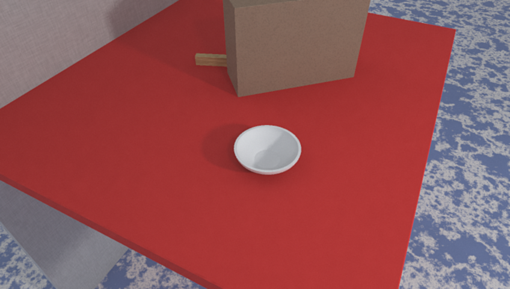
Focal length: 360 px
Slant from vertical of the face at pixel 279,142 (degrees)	54
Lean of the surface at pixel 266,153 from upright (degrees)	90
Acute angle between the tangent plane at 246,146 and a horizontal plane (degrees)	39
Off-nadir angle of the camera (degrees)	46
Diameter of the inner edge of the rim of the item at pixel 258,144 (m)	0.10
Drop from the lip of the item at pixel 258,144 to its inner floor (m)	0.03
